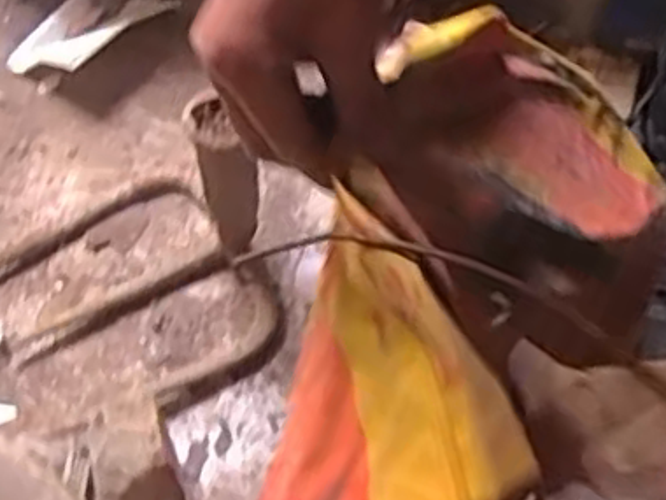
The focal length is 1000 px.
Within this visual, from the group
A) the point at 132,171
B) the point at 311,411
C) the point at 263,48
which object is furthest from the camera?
the point at 132,171

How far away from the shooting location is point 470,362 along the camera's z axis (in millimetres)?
387

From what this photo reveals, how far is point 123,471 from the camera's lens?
641 mm

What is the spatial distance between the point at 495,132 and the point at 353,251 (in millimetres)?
152

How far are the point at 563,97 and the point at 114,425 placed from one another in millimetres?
352

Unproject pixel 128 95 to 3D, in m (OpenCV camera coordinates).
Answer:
(-0.191, -0.145, 0.930)

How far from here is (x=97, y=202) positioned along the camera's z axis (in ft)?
2.90

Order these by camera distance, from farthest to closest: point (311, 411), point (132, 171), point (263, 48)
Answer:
point (132, 171) > point (311, 411) > point (263, 48)

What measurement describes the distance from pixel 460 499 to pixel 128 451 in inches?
12.55

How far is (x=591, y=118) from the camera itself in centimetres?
59.7

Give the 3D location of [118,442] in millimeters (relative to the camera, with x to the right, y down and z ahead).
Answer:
(-137, 122, 651)

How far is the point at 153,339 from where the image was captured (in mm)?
818

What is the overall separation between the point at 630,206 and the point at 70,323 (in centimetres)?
46.1

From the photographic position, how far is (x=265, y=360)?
0.81 metres

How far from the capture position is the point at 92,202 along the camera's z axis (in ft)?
2.90

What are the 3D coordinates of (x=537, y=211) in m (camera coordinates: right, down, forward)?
(0.109, -0.021, 0.532)

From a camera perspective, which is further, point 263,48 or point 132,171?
point 132,171

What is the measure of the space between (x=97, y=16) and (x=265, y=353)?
15.78 inches

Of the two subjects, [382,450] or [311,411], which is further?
[311,411]

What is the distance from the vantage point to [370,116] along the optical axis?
44.1 centimetres

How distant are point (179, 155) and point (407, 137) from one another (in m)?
0.46

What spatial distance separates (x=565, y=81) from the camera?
58.5cm
